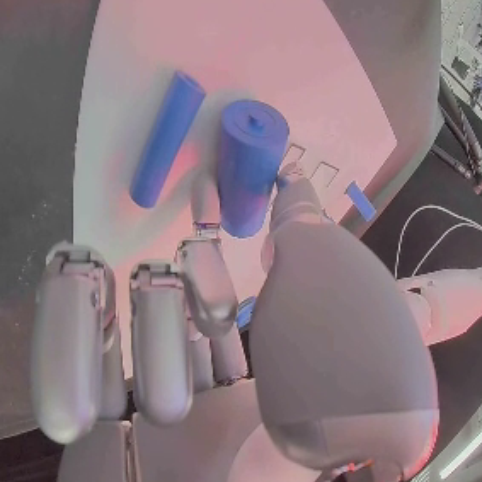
Quick question, how long is the slimmer blue pin? 2.0 in
For this image, determine the depth of the slimmer blue pin. 3.4 in
